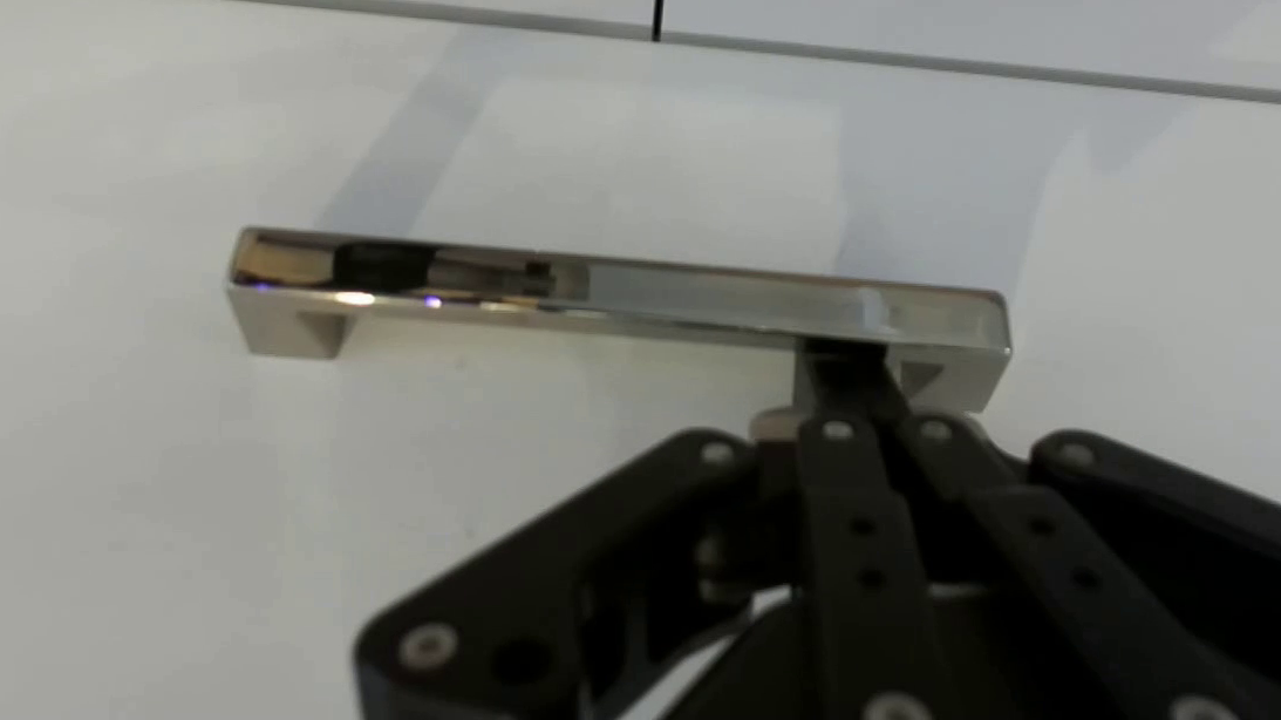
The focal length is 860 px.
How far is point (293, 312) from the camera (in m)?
0.159
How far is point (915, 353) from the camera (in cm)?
15.9
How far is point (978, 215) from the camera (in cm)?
20.4
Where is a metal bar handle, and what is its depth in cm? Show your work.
Position in the image: (648, 294)
Endpoints: (227, 288), (1011, 350)
Span in pixels = √((1011 − 227)² + (350 − 288)²) = 786 px
Physical span ≈ 14.1 cm
Depth = focal length × physical span / span in pixels = 860 × 14.1 / 786 = 15.4 cm
